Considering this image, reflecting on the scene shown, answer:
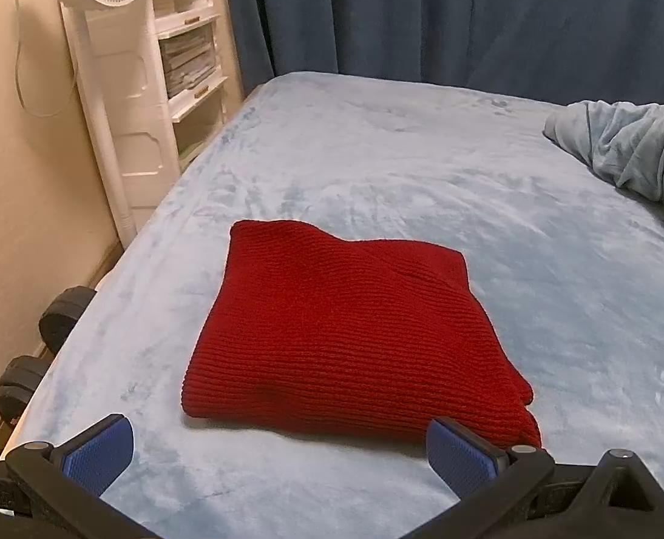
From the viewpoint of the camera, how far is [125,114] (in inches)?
41.70

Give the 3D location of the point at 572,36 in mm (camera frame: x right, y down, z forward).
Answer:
(810, -779, 1190)

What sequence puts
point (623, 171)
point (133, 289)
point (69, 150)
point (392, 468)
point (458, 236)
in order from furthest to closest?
point (69, 150)
point (623, 171)
point (458, 236)
point (133, 289)
point (392, 468)

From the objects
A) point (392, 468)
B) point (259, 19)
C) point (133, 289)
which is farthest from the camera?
point (259, 19)

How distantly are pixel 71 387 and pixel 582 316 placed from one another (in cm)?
64.2

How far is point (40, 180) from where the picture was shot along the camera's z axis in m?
0.925

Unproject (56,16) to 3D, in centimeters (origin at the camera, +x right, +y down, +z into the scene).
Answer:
(-65.8, -66.1, 84.0)

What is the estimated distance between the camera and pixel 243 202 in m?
0.729

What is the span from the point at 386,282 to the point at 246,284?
0.465 feet

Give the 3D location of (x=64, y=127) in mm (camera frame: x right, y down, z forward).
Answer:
(-682, -388, 982)

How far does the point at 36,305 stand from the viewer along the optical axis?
0.939m

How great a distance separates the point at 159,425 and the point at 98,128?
2.602 ft

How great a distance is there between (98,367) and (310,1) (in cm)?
128.9

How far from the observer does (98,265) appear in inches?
48.02

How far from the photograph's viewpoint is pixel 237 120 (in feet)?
3.527

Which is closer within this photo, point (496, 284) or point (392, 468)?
point (392, 468)

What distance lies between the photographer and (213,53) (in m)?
1.361

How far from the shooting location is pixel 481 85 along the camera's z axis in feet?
4.520

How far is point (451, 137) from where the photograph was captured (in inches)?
40.47

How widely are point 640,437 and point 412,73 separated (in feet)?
4.280

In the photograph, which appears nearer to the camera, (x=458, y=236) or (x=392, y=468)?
(x=392, y=468)

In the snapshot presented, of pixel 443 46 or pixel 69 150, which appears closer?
pixel 69 150

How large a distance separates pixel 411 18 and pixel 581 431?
51.19 inches
